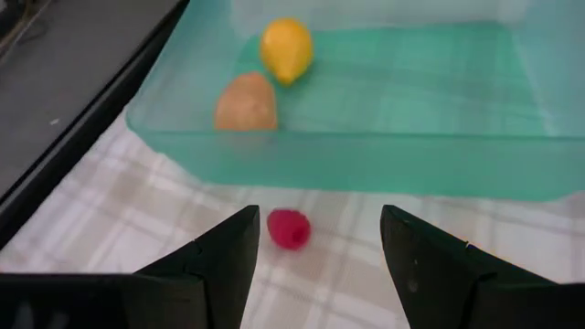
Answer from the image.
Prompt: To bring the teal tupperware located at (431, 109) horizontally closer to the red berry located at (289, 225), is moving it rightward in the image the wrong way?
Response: yes

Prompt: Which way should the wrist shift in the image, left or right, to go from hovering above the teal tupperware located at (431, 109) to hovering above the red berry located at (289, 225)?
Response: left

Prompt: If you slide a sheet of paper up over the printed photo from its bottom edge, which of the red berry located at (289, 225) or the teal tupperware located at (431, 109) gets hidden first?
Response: the red berry

